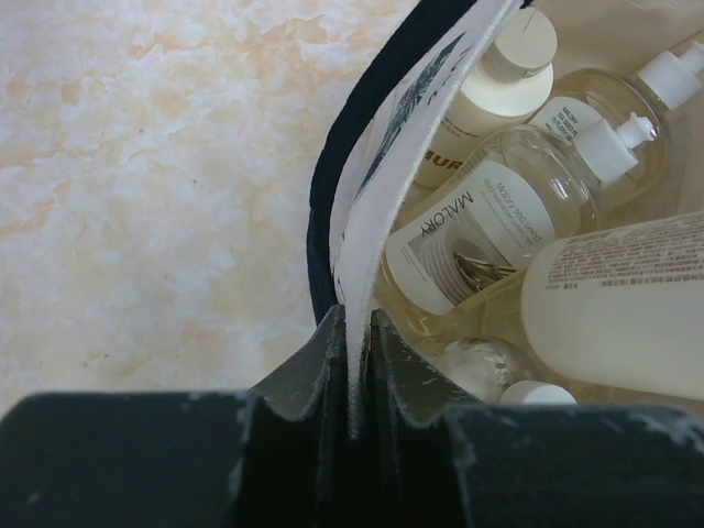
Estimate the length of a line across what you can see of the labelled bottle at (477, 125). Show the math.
Physical span ≈ 13.7 cm
Edge pixels: (431, 187), (552, 26)
Span in pixels = sqrt((552 - 431)^2 + (187 - 26)^2) = 201 px
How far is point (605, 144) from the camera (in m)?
0.219
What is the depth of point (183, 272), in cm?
32.5
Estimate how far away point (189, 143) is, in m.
0.343
